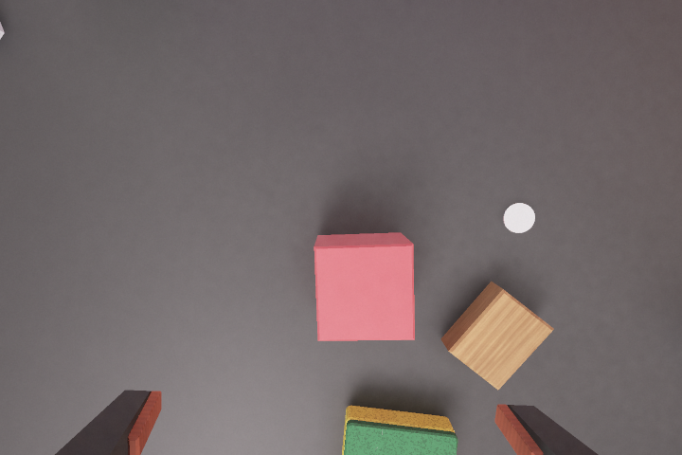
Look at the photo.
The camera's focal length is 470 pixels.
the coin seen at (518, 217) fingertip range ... 0.230 m
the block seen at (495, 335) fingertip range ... 0.206 m
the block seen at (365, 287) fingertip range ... 0.153 m
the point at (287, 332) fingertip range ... 0.211 m
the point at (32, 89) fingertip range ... 0.299 m
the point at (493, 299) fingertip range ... 0.204 m
